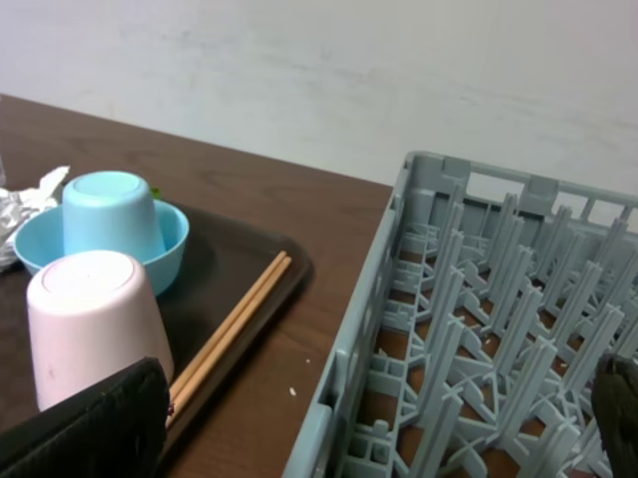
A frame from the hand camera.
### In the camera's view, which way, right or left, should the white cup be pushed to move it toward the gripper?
right

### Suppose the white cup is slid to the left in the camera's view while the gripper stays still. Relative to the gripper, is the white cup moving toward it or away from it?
away from it

